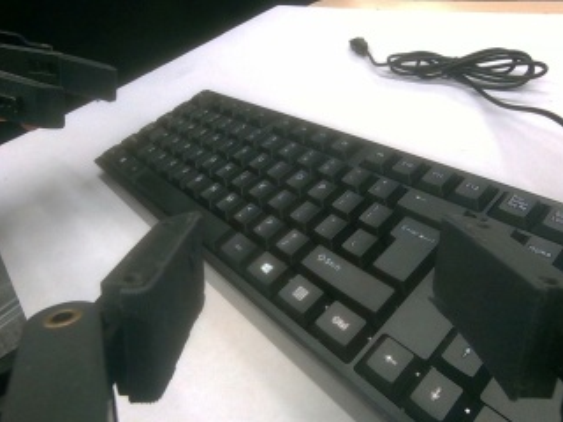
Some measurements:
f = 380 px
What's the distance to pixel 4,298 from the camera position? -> 47.7 inches.
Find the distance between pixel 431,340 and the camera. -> 5.7 inches.
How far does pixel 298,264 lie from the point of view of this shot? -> 7.4 inches.
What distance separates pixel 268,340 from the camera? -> 7.2 inches.
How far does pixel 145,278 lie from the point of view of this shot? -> 2.7 inches.
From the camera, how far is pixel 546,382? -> 2.7 inches.
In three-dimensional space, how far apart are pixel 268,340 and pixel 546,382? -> 5.1 inches.
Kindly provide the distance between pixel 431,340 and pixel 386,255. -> 1.7 inches.
